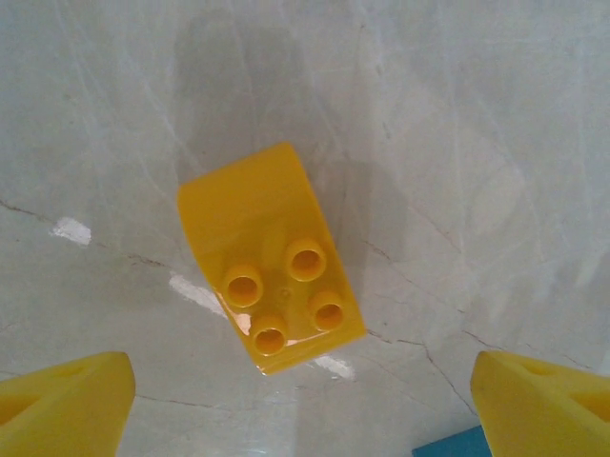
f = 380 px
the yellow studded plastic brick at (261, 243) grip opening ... 3.0 cm
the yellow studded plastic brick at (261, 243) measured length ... 5.9 cm
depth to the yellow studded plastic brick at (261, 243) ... 8.8 cm
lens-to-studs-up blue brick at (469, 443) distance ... 14.6 cm
